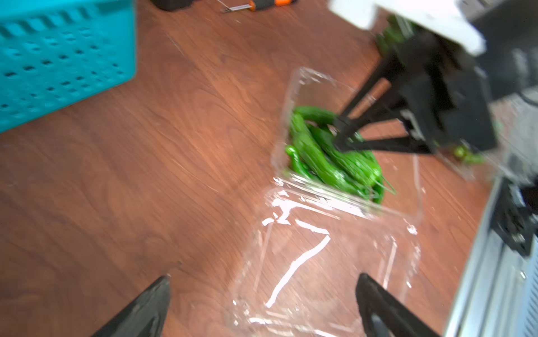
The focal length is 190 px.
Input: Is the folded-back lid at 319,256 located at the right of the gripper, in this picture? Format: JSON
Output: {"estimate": true}
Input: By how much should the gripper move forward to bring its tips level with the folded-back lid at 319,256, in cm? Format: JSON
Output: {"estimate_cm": 8.5}
